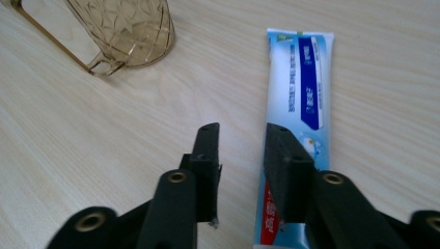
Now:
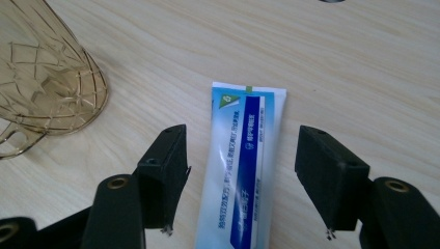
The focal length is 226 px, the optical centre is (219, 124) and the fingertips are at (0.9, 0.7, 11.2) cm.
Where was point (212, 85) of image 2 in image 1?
[266, 30]
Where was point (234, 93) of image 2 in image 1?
[287, 34]
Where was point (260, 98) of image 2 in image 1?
[311, 37]
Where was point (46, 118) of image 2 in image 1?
[125, 54]
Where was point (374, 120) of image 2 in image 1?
[417, 58]
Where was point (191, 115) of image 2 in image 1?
[248, 54]
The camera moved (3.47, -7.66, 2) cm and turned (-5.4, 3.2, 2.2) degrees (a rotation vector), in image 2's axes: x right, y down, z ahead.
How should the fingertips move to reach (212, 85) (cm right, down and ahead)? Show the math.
Same point in image 1: (266, 30)
Lens distortion: small
Corrected for the turn = (266, 30) rotated by (5.4, -3.2, -2.2) degrees = (251, 3)
Disparity in y = 3 - 85 = -82 px
Pixels from centre = 3 - 124 = -121 px
Depth = (focal length × move down - pixels from centre × move ahead) / disparity = (226 × (-7.66) - (-121) × 2) / (-82) = (-1731.16 - (-242)) / (-82) = -1489.16 / (-82) = 18.2 cm
Right of the camera = (x - centre x) × depth / focal length = (212 - 219) × 18.2 / 226 = -0.6 cm
Down from the camera = (y - centre y) × depth / focal length = (85 - 124) × 18.2 / 226 = -3.1 cm
From the fingertips = (right, down, depth) - fingertips = (-0.6, -3.1, 18.2) - (0.9, 0.7, 11.2) = (-1.5, -3.8, 7.0) cm
Is that point where the fingertips would close? no
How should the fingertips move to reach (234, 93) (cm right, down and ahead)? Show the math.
Same point in image 1: (287, 34)
Lens distortion: small
Corrected for the turn = (287, 34) rotated by (5.4, -3.2, -2.2) degrees = (272, 7)
Disparity in y = 7 - 93 = -86 px
Pixels from centre = 7 - 124 = -117 px
Depth = (focal length × move down - pixels from centre × move ahead) / disparity = (226 × (-7.66) - (-117) × 2) / (-86) = (-1731.16 - (-234)) / (-86) = -1497.16 / (-86) = 17.4 cm
Right of the camera = (x - centre x) × depth / focal length = (234 - 219) × 17.4 / 226 = 1.2 cm
Down from the camera = (y - centre y) × depth / focal length = (93 - 124) × 17.4 / 226 = -2.4 cm
From the fingertips = (right, down, depth) - fingertips = (1.2, -2.4, 17.4) - (0.9, 0.7, 11.2) = (0.3, -3.1, 6.2) cm
Is that point where the fingertips would close? no
